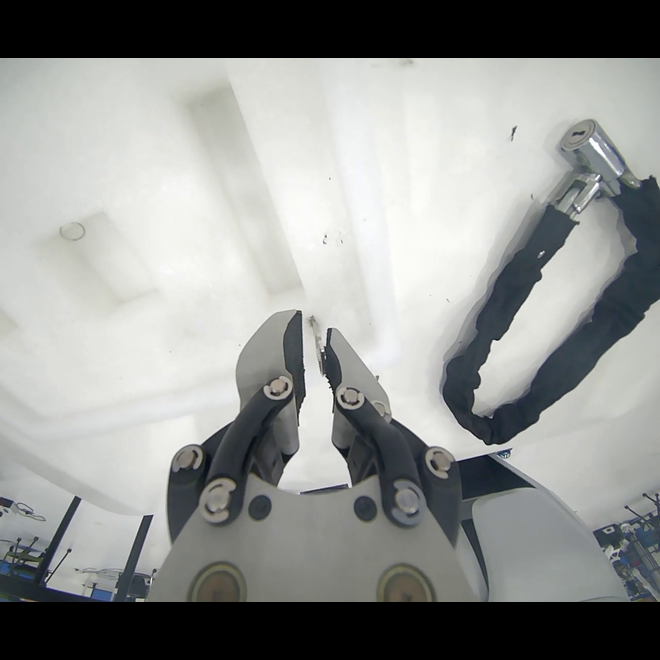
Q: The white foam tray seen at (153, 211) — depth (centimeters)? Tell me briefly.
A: It's 10.0 cm away.
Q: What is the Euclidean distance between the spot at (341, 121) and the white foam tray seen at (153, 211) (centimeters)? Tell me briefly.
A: approx 8.2 cm
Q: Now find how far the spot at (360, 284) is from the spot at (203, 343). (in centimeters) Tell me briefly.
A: approx 9.3 cm
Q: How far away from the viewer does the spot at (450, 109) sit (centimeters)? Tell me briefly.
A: 11.1 cm, roughly.
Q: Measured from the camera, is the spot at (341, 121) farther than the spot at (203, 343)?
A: No
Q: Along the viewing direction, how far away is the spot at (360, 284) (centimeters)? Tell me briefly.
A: It's roughly 12.3 cm from the lens.
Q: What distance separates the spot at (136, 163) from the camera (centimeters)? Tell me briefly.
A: Somewhere near 8.9 cm.
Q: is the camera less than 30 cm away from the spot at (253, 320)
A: Yes
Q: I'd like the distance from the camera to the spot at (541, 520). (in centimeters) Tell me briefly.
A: Estimated at 35.8 cm.
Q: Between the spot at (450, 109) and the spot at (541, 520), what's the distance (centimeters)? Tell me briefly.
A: I'd say 56.5 cm.
